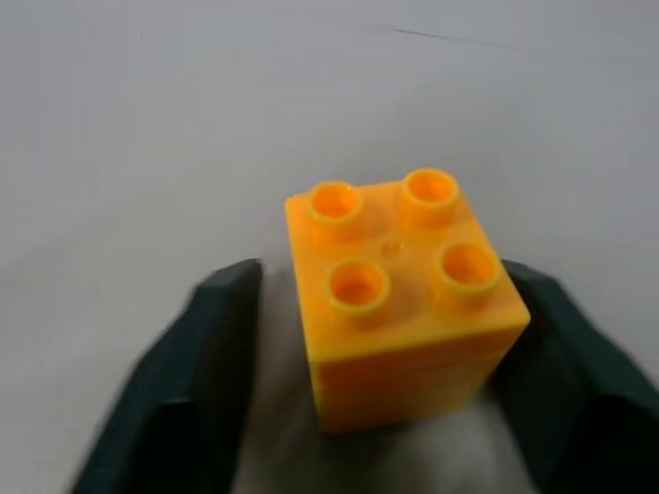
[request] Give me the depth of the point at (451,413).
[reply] 3.4 inches
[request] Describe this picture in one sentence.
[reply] A yellow-orange toy building brick with four round hollow studs on top sits between two dark, blurry gripper fingers above a plain pale grey surface.
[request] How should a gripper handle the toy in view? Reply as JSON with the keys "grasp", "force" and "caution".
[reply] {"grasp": "close the two fingers on opposite flat sides of the brick", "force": "moderate, as it looks like rigid plastic", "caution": "avoid gripping by the studs, and keep the brick from twisting between the fingers"}
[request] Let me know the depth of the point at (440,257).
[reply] 2.6 inches
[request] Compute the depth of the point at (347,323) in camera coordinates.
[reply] 2.4 inches
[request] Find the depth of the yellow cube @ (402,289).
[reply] 2.6 inches
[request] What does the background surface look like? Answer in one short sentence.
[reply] It is a plain, pale grey surface with a few faint marks.
